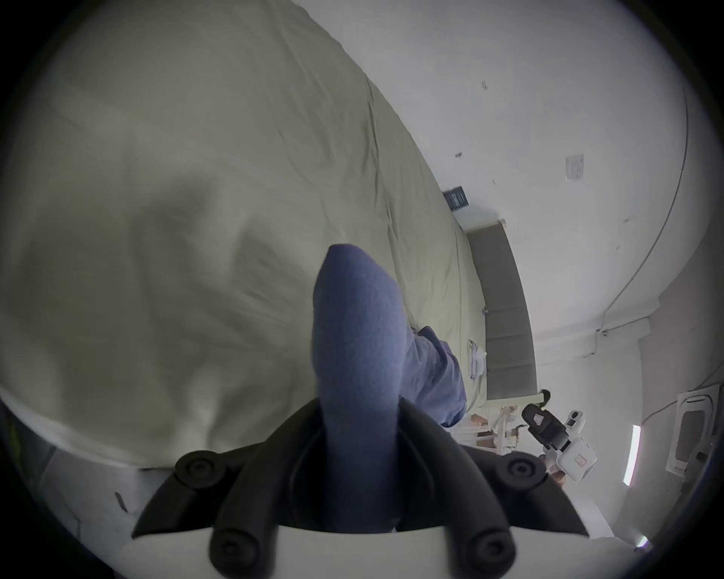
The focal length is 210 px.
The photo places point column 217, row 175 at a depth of 10.8 centimetres.
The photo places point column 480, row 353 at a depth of 91.4 centimetres.
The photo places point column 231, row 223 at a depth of 11.6 centimetres.
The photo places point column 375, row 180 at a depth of 31.4 centimetres.
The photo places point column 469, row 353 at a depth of 75.7 centimetres.
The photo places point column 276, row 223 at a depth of 14.8 centimetres.
